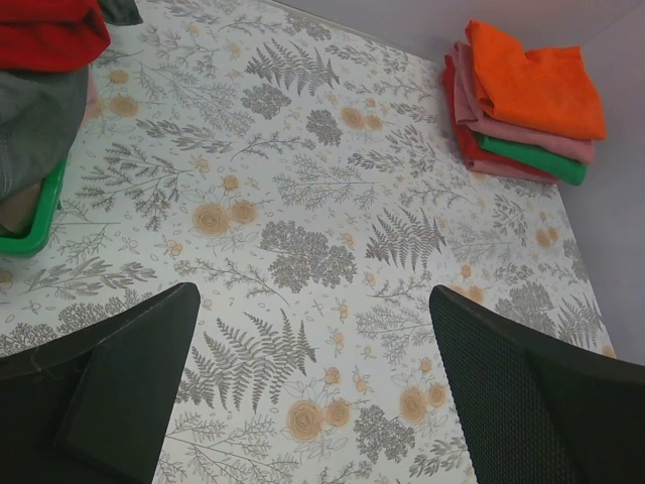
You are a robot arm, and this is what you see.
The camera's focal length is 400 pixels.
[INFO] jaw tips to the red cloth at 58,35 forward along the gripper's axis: 21.5cm.
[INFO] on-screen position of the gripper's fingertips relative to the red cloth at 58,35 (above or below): Below.
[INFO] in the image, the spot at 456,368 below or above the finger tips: Below.
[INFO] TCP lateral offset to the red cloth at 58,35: Left 18.5cm.
